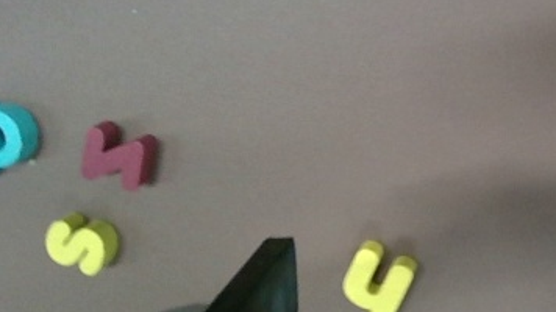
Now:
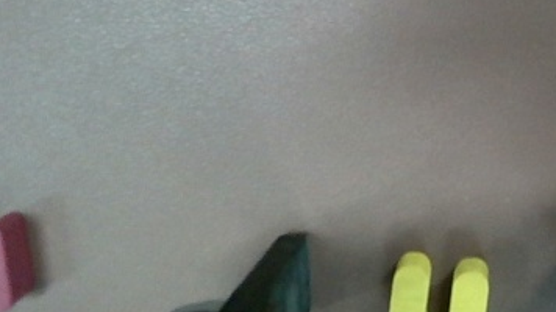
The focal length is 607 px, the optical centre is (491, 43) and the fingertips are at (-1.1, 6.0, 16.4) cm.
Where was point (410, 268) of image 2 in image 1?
[367, 250]
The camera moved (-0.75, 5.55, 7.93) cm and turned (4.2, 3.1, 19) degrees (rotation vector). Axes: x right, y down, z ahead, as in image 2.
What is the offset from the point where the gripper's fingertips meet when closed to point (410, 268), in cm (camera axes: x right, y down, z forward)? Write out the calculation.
Match in image 1: (367, 250)
Lens distortion: small
Corrected for the turn = (367, 250) rotated by (-4.2, -3.1, -19) degrees = (414, 339)
Disparity in y = 339 - 268 = 71 px
Pixels from centre = 339 - 43 = 296 px
Depth = (focal length * move down - pixels from centre * move ahead) / disparity = (607 * 5.55 - 296 * 7.93) / 71 = (3368.85 - 2347.28) / 71 = 1021.57 / 71 = 14.4 cm
Right of the camera = (x - centre x) * depth / focal length = (410 - 491) * 14.4 / 607 = -1.9 cm
Down from the camera = (y - centre y) * depth / focal length = (268 - 43) * 14.4 / 607 = 5.3 cm
From the fingertips = (right, down, depth) - fingertips = (-1.9, 5.3, 14.4) - (-1.1, 6.0, 16.4) = (-0.8, -0.7, -2.0) cm
If I closed now, would that point be between the fingertips? yes
